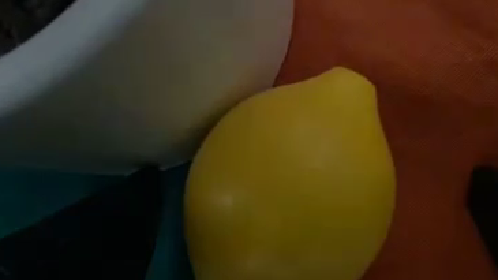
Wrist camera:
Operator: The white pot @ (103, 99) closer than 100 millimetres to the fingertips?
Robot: yes
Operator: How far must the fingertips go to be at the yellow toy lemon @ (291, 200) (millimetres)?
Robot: roughly 36 millimetres
